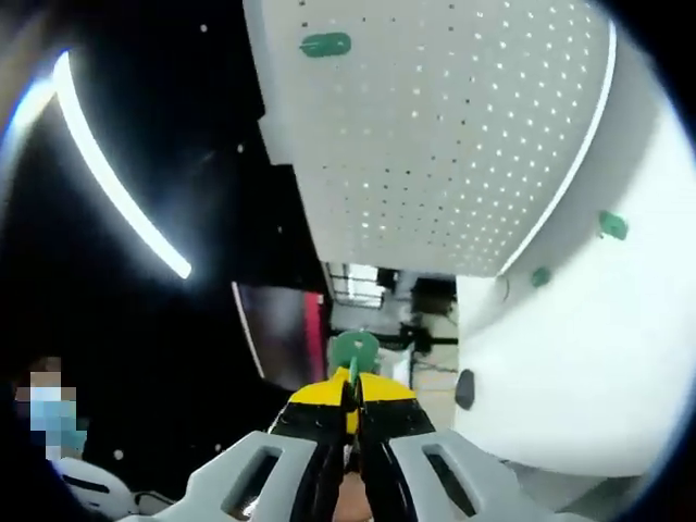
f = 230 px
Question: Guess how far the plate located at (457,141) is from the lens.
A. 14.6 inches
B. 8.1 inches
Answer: B

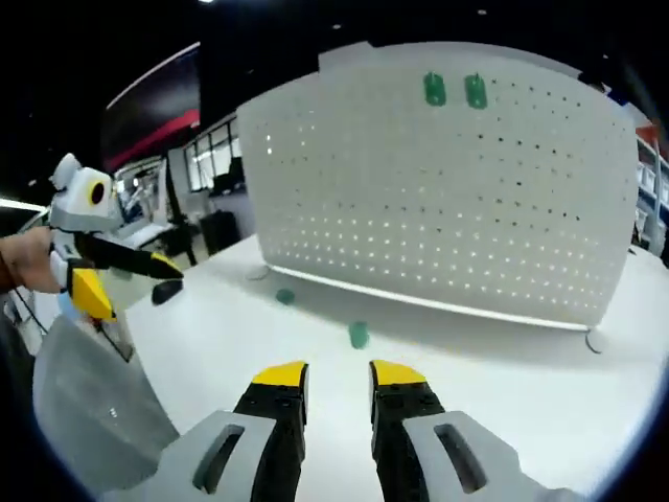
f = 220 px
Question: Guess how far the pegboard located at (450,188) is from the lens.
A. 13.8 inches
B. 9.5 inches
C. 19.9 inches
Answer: B

